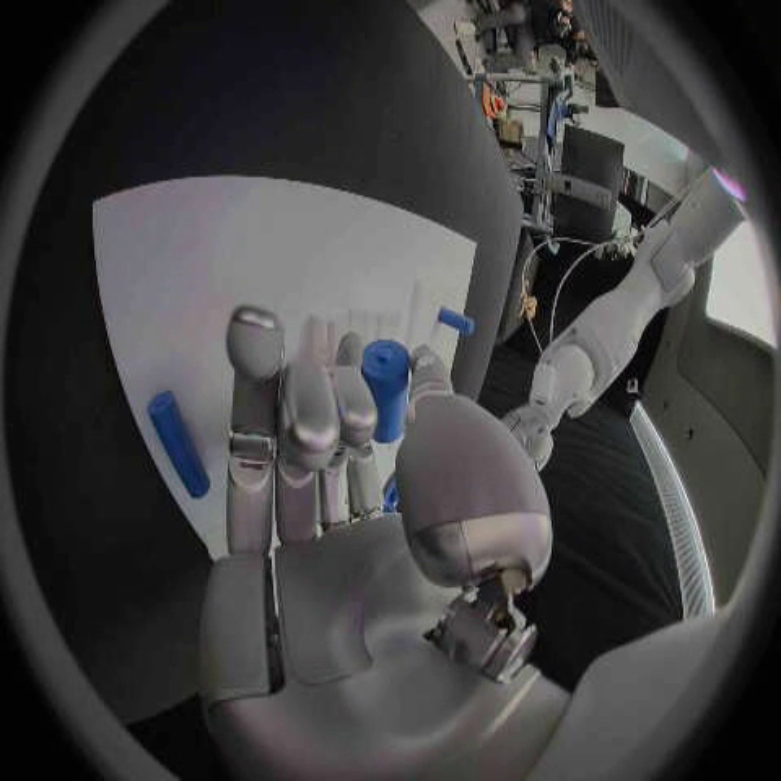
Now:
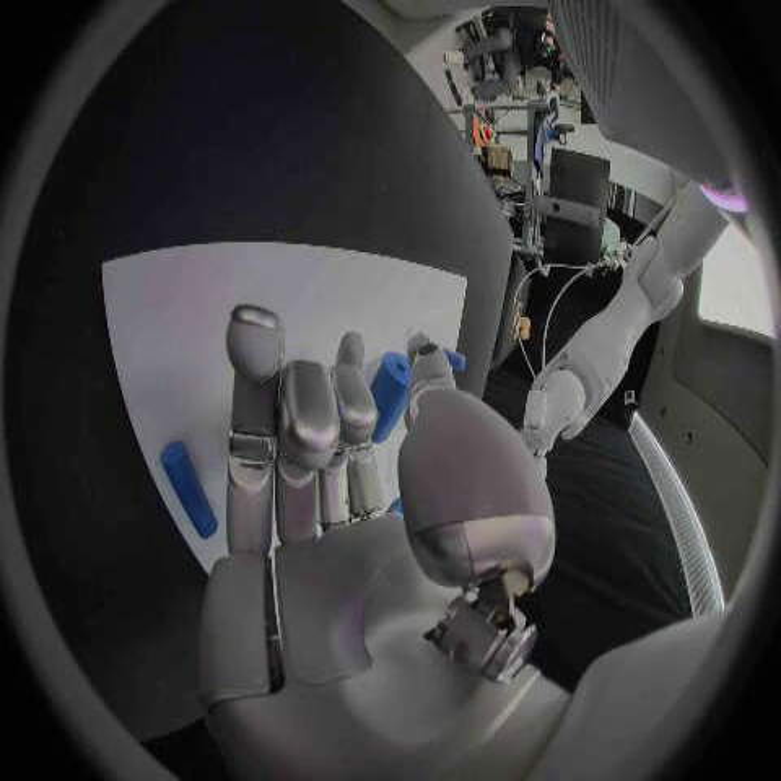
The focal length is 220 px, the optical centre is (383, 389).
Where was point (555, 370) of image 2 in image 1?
[563, 345]
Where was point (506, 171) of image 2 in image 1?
[517, 145]
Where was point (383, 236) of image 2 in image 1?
[392, 187]
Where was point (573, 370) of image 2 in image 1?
[582, 346]
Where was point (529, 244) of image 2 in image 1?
[539, 221]
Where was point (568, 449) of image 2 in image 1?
[569, 433]
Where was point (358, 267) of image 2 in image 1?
[366, 215]
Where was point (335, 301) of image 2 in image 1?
[342, 248]
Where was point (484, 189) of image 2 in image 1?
[495, 155]
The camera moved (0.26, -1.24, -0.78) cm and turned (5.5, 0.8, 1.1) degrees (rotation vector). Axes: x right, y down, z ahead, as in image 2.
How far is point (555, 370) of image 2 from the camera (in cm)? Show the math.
Same point in image 1: (563, 345)
Lens distortion: too large to triangulate
Depth ≈ 30.6 cm
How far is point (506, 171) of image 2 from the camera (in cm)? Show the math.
Same point in image 1: (517, 145)
Lens distortion: too large to triangulate
Depth ≈ 80.0 cm
